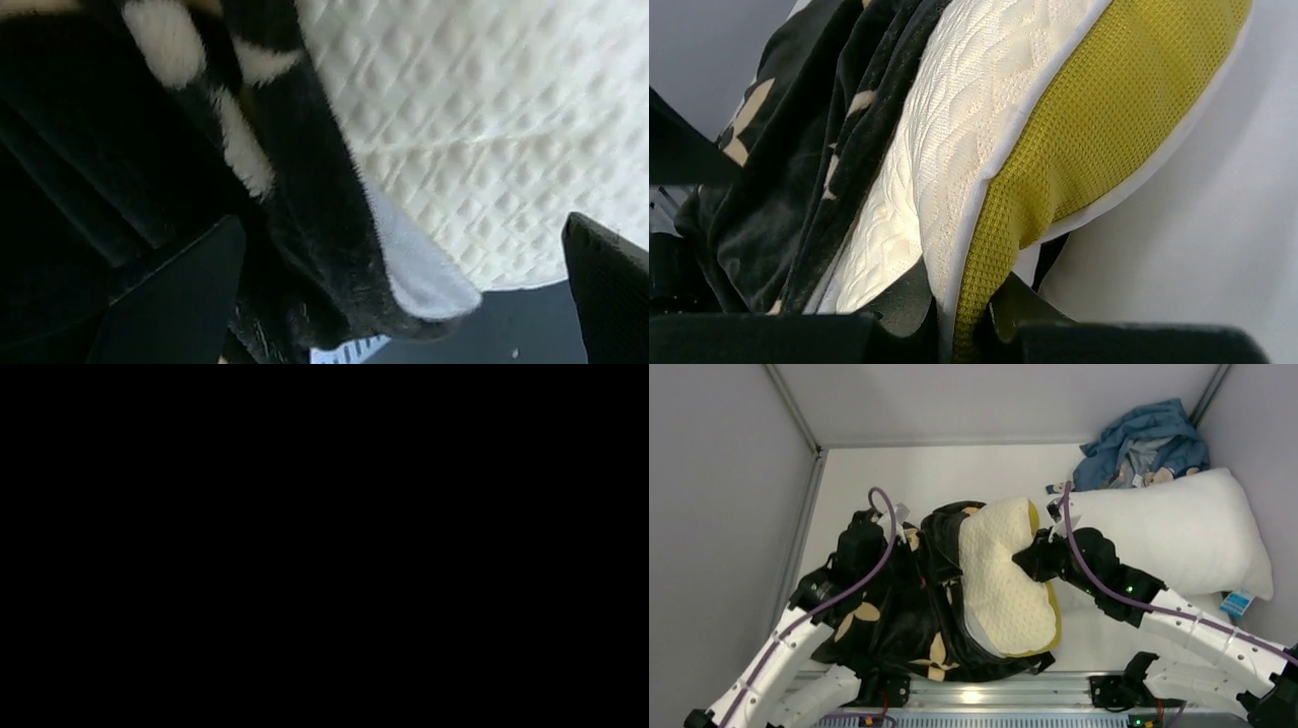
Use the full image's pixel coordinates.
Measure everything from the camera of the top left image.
Operator: left/right distance from the fingertips to the pillow @ (528, 69)
Measure in cm. Answer in JSON. Use signs: + is left.
Robot: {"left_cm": -4.3}
Operator: How far to go forward till I'm level with the pillow @ (528, 69) (cm)? Answer in JSON.
Robot: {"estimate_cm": 5.8}
